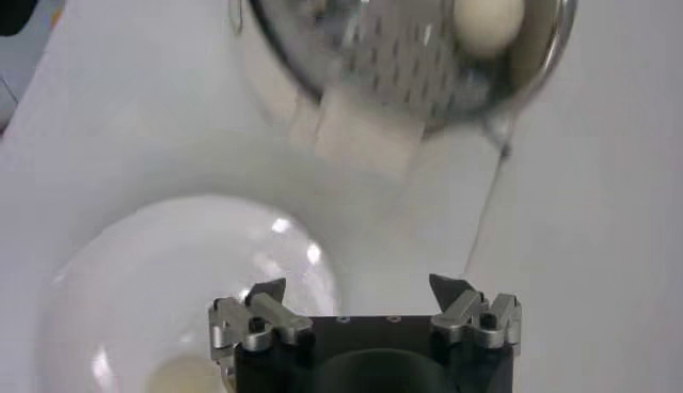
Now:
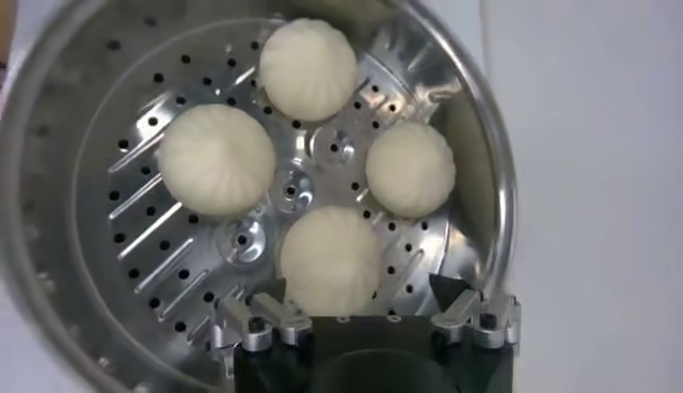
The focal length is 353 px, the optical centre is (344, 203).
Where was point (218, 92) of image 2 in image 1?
out of view
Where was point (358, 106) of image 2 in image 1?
out of view
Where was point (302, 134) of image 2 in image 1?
out of view
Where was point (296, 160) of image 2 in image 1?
out of view
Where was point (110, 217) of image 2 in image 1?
out of view
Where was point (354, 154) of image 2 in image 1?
out of view
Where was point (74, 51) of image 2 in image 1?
out of view
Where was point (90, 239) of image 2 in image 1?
out of view
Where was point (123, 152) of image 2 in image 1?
out of view
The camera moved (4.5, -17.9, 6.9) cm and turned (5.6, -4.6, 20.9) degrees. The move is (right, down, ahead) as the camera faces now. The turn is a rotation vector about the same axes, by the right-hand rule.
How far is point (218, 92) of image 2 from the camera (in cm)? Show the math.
Same point in image 1: out of view, so can't triangulate
Estimated depth ≈ 26.5 cm
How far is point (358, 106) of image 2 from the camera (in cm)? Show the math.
Same point in image 1: out of view, so can't triangulate
Estimated depth ≈ 30.0 cm
